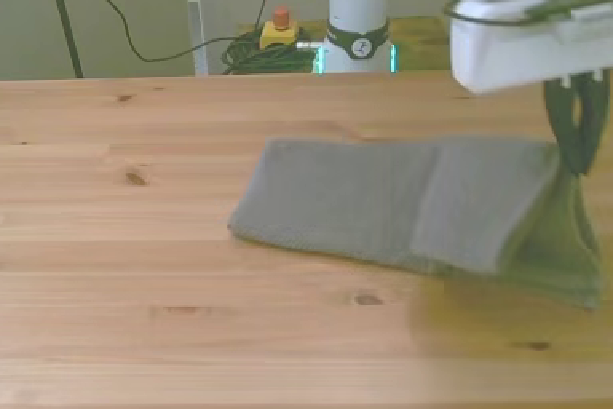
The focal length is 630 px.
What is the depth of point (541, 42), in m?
0.504
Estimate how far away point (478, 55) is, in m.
0.501
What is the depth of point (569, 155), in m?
0.551
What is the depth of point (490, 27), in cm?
49.6
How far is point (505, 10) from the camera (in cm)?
48.6
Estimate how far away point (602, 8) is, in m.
0.501
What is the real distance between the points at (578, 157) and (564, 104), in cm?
5.2
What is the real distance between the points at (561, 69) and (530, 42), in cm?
3.6
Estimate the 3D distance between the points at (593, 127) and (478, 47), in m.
0.134
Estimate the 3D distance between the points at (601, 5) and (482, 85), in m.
0.110
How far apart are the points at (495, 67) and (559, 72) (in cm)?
5.4
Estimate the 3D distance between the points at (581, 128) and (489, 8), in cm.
14.4
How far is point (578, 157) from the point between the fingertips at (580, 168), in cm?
2.1
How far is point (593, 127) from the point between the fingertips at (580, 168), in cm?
4.4
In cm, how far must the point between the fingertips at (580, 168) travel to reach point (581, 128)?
4.4
